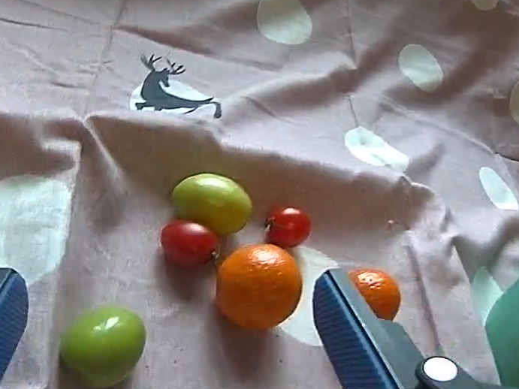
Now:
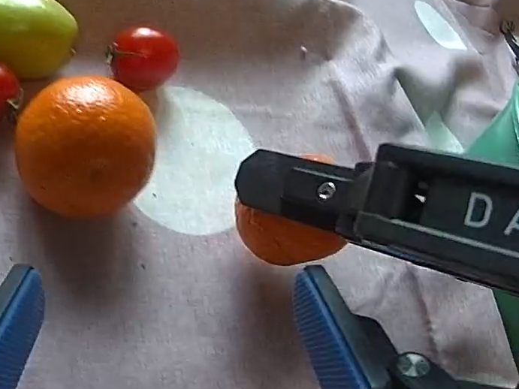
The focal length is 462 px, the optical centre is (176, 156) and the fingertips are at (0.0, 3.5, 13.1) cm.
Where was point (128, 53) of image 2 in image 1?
[280, 225]
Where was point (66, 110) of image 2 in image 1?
[258, 266]
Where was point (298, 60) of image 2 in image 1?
[386, 230]
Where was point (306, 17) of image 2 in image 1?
[394, 197]
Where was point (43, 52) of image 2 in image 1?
[230, 220]
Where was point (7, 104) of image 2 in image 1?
[211, 254]
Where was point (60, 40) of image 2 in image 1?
[241, 214]
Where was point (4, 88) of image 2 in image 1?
[209, 243]
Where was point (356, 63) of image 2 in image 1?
[426, 233]
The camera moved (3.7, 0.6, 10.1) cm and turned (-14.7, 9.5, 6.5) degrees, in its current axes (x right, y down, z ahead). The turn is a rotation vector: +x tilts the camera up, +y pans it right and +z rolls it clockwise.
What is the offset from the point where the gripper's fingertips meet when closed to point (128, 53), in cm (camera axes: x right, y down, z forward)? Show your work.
Same point in image 1: (280, 225)
Lens distortion: too large to triangulate
Depth by eye ≈ 18.0 cm
Right of the camera = (x - centre x) × depth / focal length = (128 - 176) × 18.0 / 462 = -1.9 cm
Down from the camera = (y - centre y) × depth / focal length = (53 - 156) × 18.0 / 462 = -4.0 cm
From the fingertips = (right, down, depth) - fingertips = (-1.9, -4.0, 18.0) - (0.0, 3.5, 13.1) = (-1.9, -7.5, 4.9) cm
If I closed now, would that point be between the fingertips? no
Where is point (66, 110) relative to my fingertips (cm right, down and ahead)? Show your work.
Same point in image 1: (258, 266)
Lens distortion: small
Without the rotation = (258, 266) rotated by (14.7, -9.5, -6.5) degrees = (184, 139)
Disparity in x = 184 - 66 = 118 px
Pixels from centre = 184 - 176 = 8 px
Depth = (focal length × move right - pixels from centre × move ahead) / disparity = (462 × 3.7 - 8 × 10.1) / 118 = (1709.4 - 80.8) / 118 = 1628.6 / 118 = 13.8 cm
Right of the camera = (x - centre x) × depth / focal length = (66 - 176) × 13.8 / 462 = -3.3 cm
Down from the camera = (y - centre y) × depth / focal length = (110 - 156) × 13.8 / 462 = -1.4 cm
From the fingertips = (right, down, depth) - fingertips = (-3.3, -1.4, 13.8) - (0.0, 3.5, 13.1) = (-3.3, -4.9, 0.7) cm
If I closed now, would that point be between the fingertips? no
